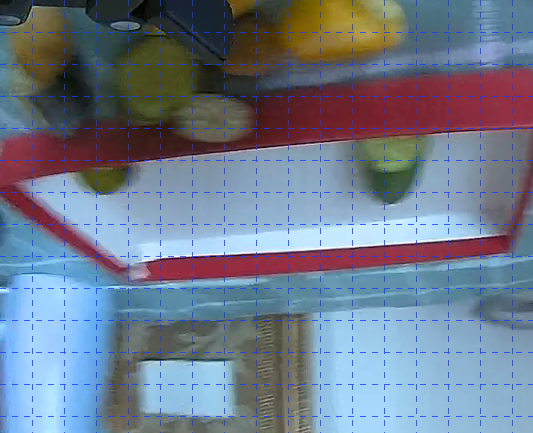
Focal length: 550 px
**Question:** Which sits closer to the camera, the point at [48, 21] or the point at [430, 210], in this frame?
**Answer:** the point at [48, 21]

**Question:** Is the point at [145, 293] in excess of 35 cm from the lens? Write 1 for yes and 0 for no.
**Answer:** 1

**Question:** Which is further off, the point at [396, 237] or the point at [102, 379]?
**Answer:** the point at [102, 379]

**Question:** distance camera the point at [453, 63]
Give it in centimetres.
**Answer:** 23.4 cm

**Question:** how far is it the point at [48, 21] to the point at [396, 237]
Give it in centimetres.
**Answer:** 29.2 cm

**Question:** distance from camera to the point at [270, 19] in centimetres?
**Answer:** 21.3 cm

